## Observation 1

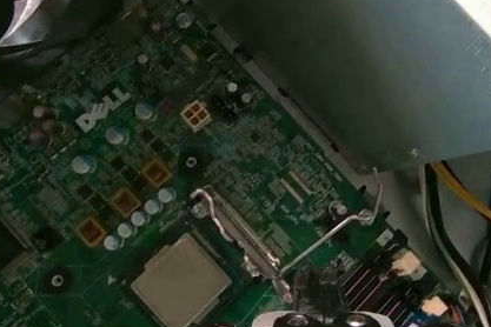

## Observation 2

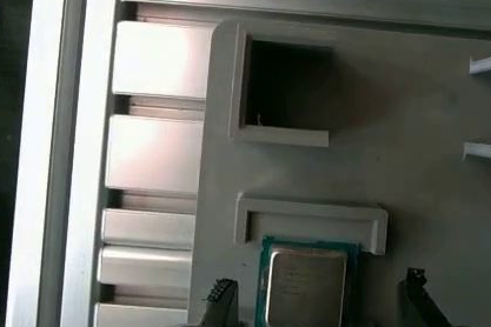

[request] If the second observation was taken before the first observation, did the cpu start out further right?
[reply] yes
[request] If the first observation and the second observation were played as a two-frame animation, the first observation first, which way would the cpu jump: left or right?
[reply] right
